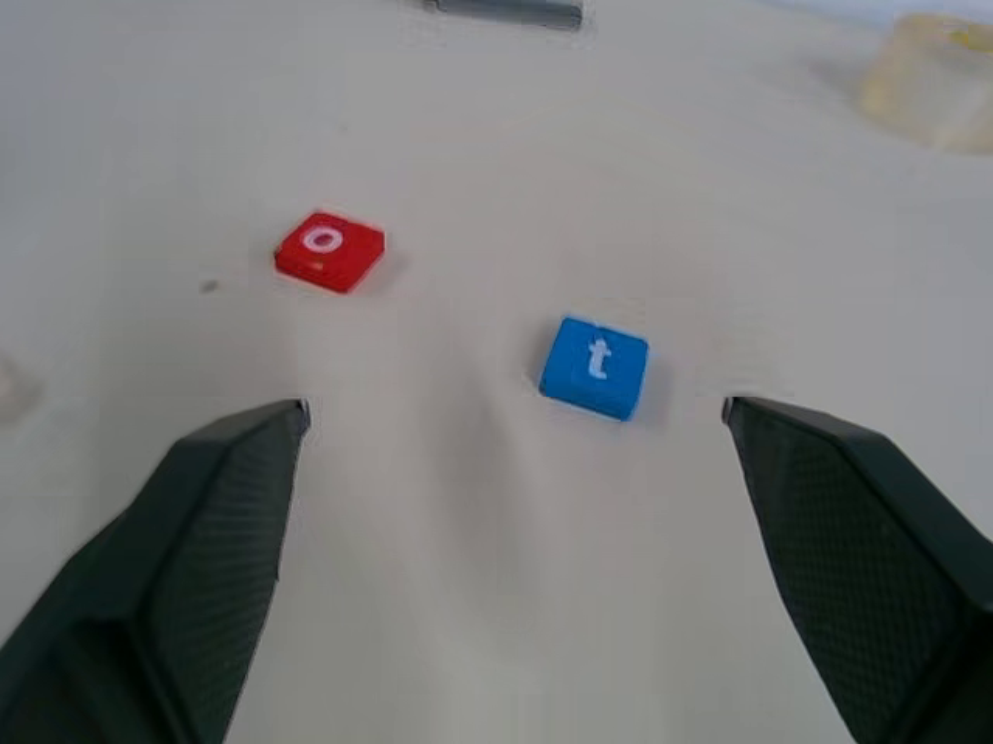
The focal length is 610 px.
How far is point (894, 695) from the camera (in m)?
0.06
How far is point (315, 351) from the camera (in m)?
0.20
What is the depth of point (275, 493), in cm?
8.8
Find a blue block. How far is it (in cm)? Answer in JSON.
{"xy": [595, 368], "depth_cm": 20.1}
